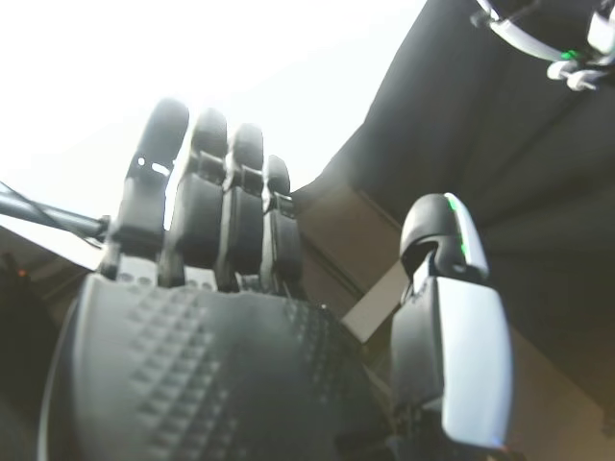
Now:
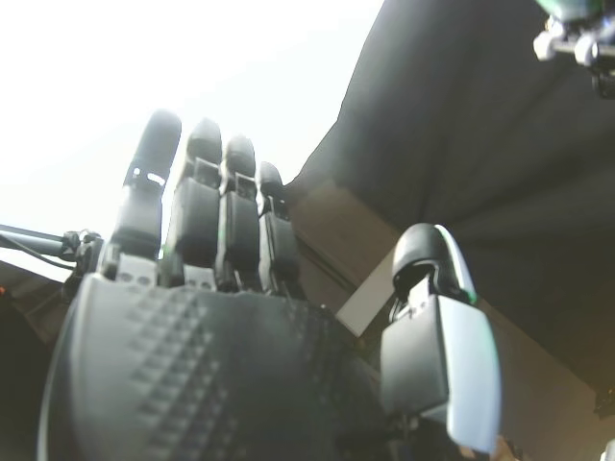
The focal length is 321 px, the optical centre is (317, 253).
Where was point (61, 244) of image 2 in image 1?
[98, 227]
